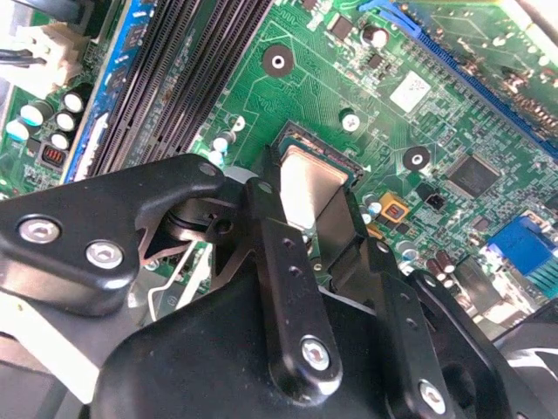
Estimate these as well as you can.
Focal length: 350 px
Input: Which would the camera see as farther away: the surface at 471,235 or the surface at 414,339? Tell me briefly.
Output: The surface at 471,235 lies farther out.
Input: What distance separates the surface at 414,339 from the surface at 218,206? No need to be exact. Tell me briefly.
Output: Around 6 centimeters.
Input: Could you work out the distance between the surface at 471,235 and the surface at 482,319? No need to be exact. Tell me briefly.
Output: Around 4 centimeters, point to point.
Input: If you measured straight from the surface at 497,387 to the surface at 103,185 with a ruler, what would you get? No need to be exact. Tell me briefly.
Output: That's roughly 11 centimeters.
